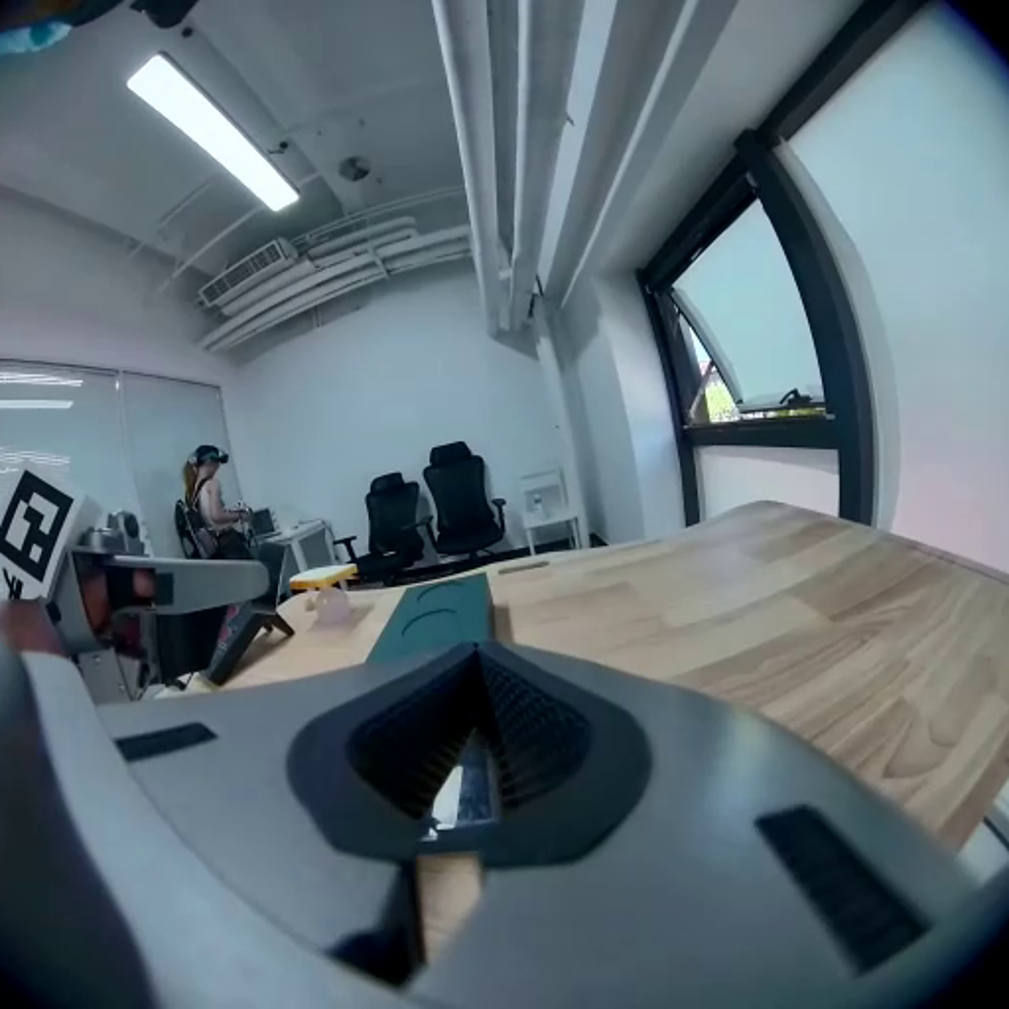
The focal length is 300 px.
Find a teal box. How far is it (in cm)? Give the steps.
Pixel: (434, 615)
Edge pixels: (380, 628), (492, 602)
Apparent size = sqrt((492 - 380)^2 + (628 - 602)^2) = 115 px
Real size ≈ 16.4 cm
Distance from the camera = focal length * real size / apparent size = 300 * 16.4 / 115 = 42.8 cm
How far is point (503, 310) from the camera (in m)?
1.963
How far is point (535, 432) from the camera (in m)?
2.508
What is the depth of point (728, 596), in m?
0.353
